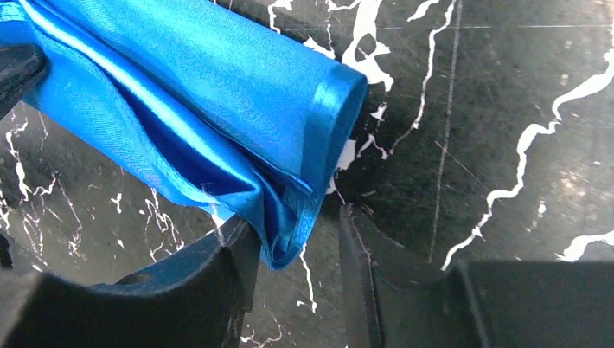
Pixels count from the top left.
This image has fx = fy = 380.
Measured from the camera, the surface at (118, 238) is 24.8 cm away.
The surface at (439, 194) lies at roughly 13.3 cm from the camera.
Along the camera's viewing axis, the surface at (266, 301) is 20.4 cm out.
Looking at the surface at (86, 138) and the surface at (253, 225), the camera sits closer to the surface at (253, 225).
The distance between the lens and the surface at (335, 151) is 12.1 cm.
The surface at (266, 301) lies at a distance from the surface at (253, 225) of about 9.2 cm.
